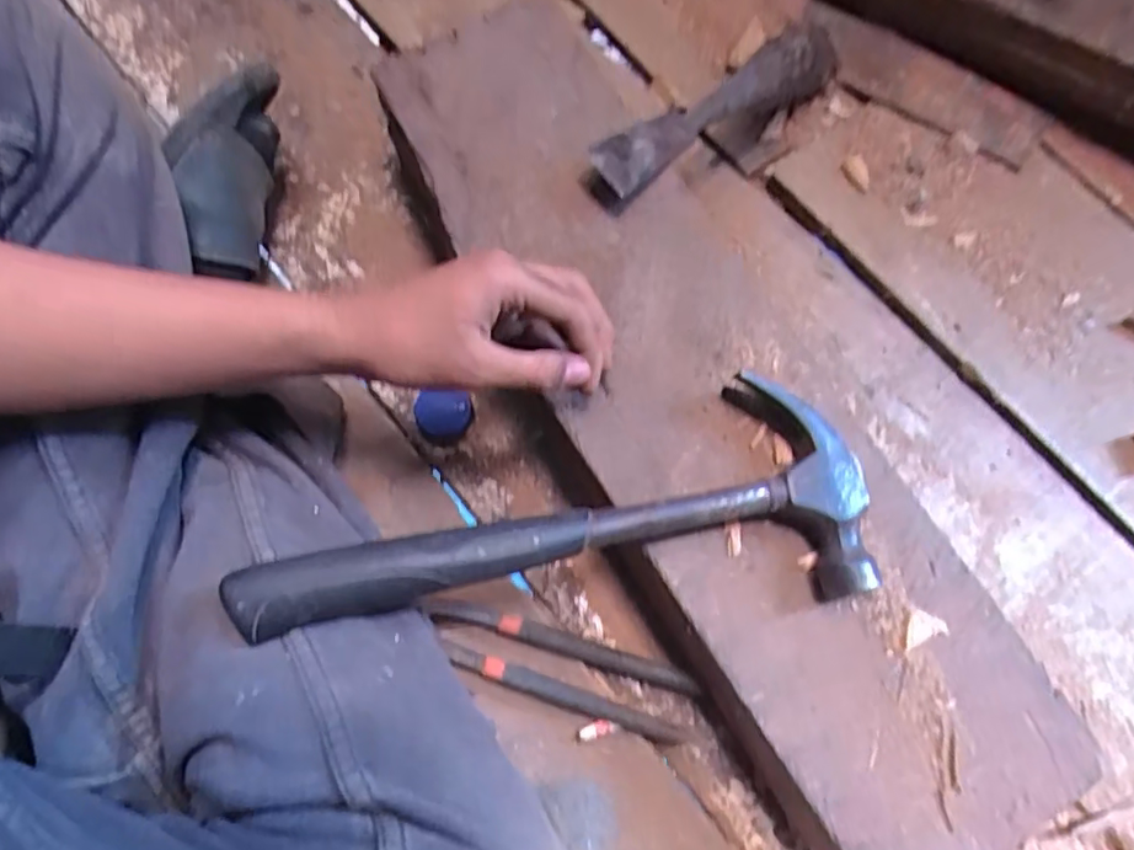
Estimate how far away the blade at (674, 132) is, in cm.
44.7
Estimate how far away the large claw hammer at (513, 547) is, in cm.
35.0
